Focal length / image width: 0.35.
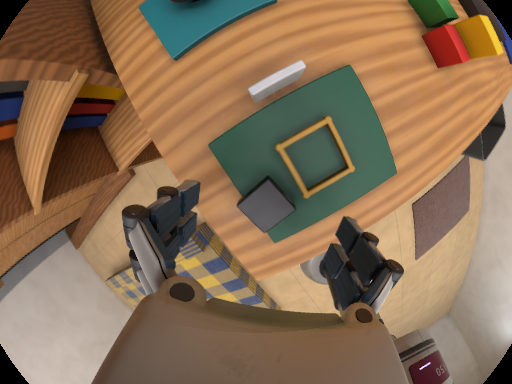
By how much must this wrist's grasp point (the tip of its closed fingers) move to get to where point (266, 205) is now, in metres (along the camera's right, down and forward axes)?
(0.001, -0.014, 0.034)

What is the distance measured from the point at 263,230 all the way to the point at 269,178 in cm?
5.7

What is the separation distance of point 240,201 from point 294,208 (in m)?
0.056

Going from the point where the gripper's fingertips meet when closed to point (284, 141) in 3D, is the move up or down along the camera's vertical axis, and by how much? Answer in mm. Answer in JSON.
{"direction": "up", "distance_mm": 75}

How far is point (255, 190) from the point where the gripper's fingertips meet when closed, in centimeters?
4.3

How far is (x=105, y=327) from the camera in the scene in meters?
1.248

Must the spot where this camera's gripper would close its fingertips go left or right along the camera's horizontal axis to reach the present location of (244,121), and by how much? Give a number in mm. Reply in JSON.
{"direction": "left", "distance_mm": 21}

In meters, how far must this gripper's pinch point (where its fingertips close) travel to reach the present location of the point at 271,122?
0.099

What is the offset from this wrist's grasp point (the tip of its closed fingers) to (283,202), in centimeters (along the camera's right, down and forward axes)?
(1.8, -1.7, 3.2)

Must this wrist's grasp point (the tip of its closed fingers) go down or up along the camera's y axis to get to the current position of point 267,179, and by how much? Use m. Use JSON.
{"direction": "up", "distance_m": 0.040}

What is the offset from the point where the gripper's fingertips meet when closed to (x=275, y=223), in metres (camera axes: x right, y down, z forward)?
(0.011, 0.006, 0.040)

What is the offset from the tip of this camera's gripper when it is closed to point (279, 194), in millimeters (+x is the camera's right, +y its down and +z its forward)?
(13, -25, 29)

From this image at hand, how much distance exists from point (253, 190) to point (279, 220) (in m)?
0.042

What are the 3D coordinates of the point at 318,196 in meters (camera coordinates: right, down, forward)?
(0.069, 0.005, 0.189)

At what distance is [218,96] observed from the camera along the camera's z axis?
16.9 cm

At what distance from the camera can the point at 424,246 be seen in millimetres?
1101

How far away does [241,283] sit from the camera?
114.6cm

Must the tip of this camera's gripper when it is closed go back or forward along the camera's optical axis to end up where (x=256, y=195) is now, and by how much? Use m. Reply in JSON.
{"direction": "forward", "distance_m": 0.031}

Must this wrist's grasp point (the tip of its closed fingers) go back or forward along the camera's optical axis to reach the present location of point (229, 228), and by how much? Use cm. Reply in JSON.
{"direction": "forward", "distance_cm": 7.3}

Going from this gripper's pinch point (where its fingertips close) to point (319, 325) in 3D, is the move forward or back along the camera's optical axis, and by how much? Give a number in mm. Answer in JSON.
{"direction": "back", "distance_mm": 105}
